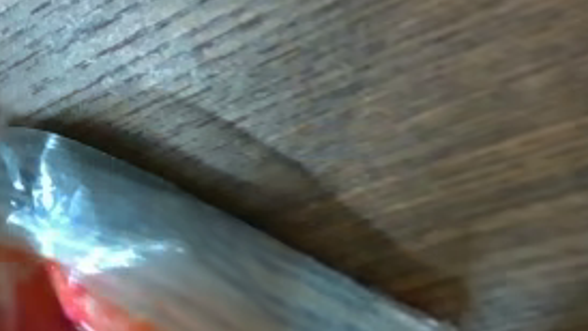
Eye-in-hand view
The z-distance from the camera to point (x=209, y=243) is 8.4 centimeters.
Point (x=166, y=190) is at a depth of 9.0 centimeters.
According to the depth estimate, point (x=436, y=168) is 8.4 centimeters from the camera.
